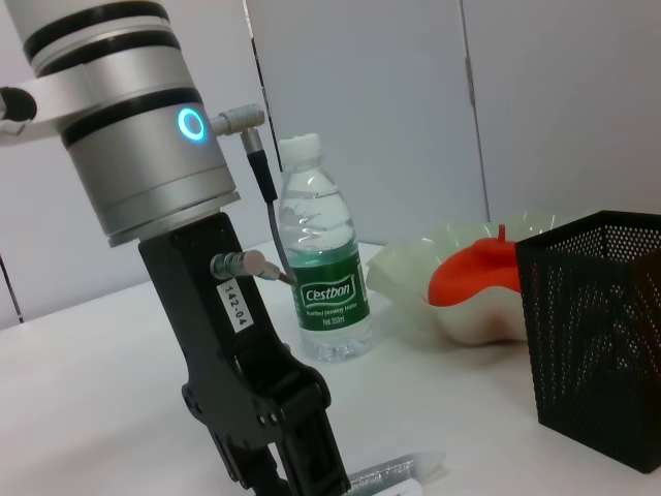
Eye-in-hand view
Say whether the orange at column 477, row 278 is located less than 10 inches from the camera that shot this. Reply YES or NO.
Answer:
NO
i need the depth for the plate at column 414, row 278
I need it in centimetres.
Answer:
around 57.3 centimetres
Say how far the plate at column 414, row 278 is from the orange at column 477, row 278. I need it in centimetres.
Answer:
around 11.1 centimetres
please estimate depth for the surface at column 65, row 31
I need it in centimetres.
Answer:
around 22.1 centimetres
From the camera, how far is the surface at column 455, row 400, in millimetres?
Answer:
around 409 millimetres
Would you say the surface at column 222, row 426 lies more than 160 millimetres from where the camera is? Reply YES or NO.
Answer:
YES
